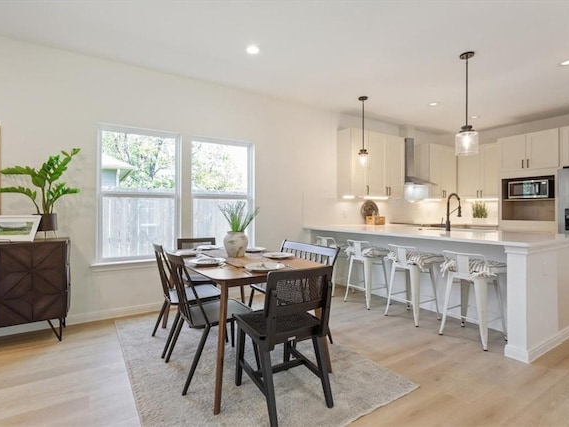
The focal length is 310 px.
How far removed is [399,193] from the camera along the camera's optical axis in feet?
18.6

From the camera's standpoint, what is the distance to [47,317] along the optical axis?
8.89 ft

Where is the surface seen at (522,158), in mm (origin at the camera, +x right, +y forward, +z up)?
(3973, 5288, 920)

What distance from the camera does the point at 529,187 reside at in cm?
517

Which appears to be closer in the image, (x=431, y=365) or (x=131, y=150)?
(x=431, y=365)

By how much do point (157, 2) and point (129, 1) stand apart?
0.21m

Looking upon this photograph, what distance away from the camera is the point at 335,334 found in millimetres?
3004

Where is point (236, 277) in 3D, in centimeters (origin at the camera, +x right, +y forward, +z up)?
(-30, 189, -39)

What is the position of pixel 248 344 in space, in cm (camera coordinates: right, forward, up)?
(-33, 279, -118)

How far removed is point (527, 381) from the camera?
2.22 metres

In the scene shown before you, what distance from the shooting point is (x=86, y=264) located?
3.25m

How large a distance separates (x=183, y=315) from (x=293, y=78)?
300 cm

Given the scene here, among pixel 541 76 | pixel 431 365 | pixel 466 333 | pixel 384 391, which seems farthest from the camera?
pixel 541 76

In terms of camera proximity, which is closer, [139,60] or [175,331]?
[175,331]

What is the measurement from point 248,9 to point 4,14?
6.70 ft

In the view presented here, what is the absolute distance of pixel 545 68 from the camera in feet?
11.6

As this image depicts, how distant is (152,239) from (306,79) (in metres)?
2.72

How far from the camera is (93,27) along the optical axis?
2706mm

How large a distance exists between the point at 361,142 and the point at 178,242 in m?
3.37

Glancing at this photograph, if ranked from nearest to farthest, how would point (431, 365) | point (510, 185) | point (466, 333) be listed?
point (431, 365) → point (466, 333) → point (510, 185)

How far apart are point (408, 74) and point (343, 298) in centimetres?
292

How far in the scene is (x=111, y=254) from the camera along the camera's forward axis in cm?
345

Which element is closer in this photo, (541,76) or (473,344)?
(473,344)
